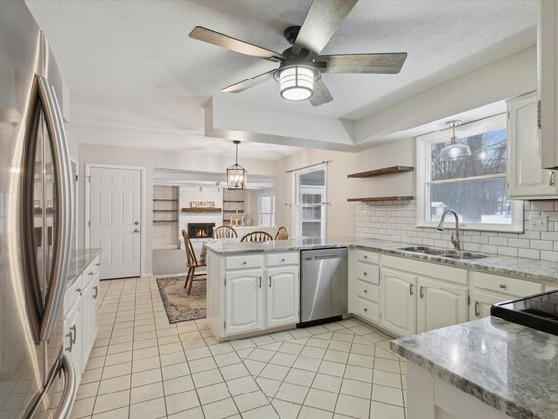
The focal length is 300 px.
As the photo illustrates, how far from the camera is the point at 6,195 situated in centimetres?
68

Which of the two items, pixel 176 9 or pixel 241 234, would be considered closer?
pixel 176 9

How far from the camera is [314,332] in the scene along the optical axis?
10.3ft

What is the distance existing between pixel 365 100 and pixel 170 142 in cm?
338

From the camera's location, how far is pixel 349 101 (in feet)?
10.6

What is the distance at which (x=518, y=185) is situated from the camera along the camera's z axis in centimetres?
220

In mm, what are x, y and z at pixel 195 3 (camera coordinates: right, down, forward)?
(-477, -1182, 1741)

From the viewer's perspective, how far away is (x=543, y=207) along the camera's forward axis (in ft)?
7.56

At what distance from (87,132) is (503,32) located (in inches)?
201

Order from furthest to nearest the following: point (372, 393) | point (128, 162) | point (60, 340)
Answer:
point (128, 162) → point (372, 393) → point (60, 340)

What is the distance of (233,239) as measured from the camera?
534 centimetres

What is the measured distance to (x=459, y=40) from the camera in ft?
6.86

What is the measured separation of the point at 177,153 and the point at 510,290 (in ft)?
18.2

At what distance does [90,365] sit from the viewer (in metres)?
2.46

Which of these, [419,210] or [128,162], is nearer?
[419,210]

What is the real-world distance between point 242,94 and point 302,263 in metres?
1.84

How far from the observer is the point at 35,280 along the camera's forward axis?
31.1 inches

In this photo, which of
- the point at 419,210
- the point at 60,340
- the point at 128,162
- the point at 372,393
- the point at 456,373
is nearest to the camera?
the point at 456,373

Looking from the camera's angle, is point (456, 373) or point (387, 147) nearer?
point (456, 373)

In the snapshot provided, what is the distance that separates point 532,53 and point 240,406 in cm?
315

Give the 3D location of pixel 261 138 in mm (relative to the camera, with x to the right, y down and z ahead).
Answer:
(-202, -817, 3500)

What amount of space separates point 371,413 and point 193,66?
2.80 metres

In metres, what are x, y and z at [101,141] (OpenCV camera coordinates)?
(-3.00, -1.14, 5.14)
